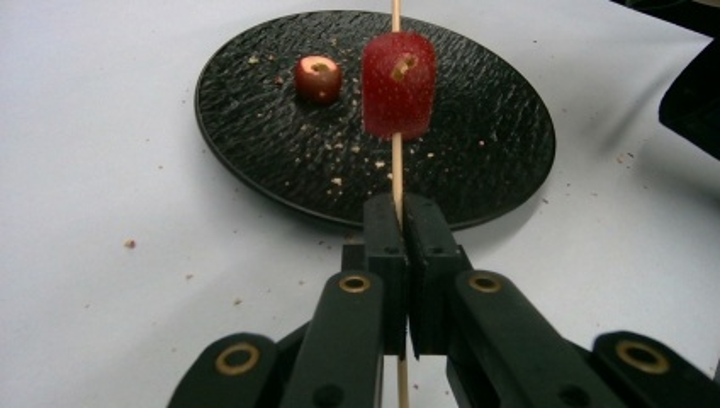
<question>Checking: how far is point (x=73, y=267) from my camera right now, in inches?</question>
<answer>Roughly 6.0 inches</answer>
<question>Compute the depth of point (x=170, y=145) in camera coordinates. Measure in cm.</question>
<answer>Roughly 20.2 centimeters</answer>
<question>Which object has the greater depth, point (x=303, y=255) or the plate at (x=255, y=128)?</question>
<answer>The plate at (x=255, y=128)</answer>
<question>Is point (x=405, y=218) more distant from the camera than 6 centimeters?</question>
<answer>Yep</answer>
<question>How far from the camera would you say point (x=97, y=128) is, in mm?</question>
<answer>Roughly 205 millimeters</answer>
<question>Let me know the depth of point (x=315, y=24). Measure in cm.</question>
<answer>Roughly 27.0 centimeters</answer>
